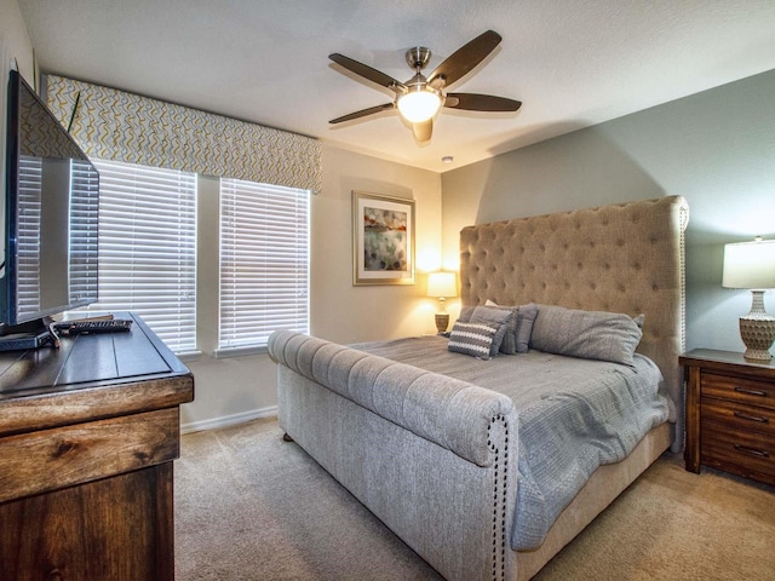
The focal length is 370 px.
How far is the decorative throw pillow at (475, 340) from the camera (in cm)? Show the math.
Opposite edges: (449, 333), (492, 344)
Real size ≈ 32.5 cm
Size in the image = √((492 − 449)² + (344 − 333)²) = 44 px
Depth = focal length × real size / size in the image = 370 × 32.5 / 44 = 273.3 cm
